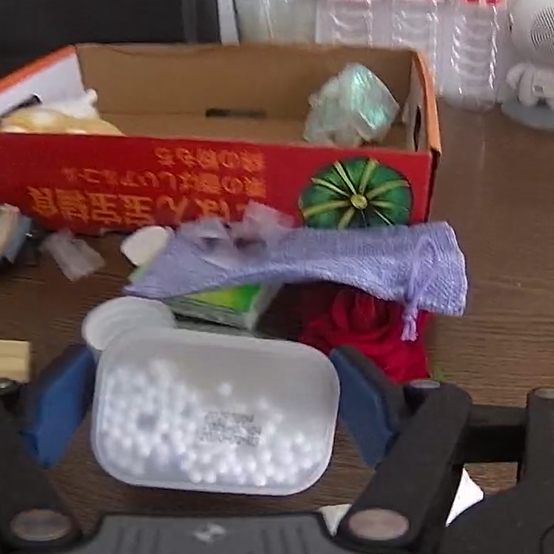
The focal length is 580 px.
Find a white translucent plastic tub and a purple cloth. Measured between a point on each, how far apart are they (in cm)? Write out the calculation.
White translucent plastic tub: pixel (191, 411), depth ≈ 11.7 cm
Purple cloth: pixel (413, 264), depth ≈ 21.6 cm
Gap across the image ≈ 8.7 cm
Depth gap = 21.6 - 11.7 = 9.9 cm
Straight-line distance = √(gap across the image² + depth gap²) = √(8.7² + 9.9²) = 13.2 cm
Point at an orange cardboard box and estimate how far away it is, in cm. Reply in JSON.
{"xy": [212, 121], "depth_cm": 50.0}
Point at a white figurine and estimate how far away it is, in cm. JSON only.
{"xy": [551, 34], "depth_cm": 42.8}
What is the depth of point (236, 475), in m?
0.12
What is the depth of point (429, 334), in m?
0.25
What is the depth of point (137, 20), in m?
0.50
